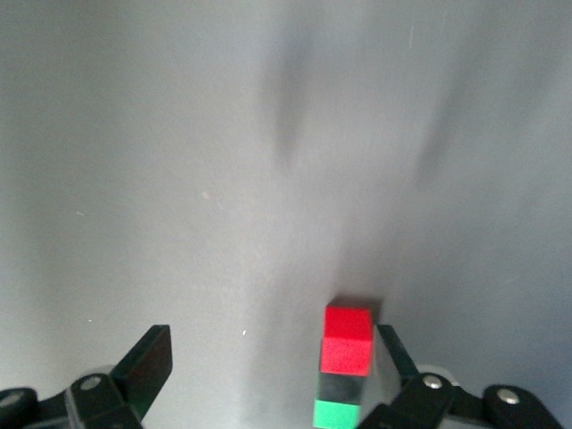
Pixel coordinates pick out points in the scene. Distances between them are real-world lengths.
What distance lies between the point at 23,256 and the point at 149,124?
178mm

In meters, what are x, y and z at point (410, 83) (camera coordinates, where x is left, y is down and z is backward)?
(-0.072, -0.078, -0.202)

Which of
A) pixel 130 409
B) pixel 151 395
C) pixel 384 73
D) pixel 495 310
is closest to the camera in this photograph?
pixel 130 409

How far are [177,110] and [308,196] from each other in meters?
0.104

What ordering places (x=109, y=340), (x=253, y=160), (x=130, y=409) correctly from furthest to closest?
(x=109, y=340), (x=253, y=160), (x=130, y=409)

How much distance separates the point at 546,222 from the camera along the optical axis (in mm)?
226

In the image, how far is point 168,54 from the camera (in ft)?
0.698

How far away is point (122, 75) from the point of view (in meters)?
0.222

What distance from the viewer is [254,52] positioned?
0.677 ft

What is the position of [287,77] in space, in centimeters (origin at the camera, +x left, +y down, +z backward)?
(0.1, -8.4, -21.0)

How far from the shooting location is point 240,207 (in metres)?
0.250

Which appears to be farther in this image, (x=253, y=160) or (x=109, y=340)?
(x=109, y=340)

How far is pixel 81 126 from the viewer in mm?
240

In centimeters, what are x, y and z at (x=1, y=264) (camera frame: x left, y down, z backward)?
(25.4, 4.4, -30.4)

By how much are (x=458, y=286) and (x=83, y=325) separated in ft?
1.073

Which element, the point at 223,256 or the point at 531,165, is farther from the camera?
the point at 223,256

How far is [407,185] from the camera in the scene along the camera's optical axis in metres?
0.229

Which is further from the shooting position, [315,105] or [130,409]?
[315,105]

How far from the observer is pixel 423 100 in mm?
205

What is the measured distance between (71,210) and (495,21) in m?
0.311

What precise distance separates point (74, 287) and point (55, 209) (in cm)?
7.5

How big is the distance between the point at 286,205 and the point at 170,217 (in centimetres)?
9.0

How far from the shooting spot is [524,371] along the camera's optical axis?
0.912 ft
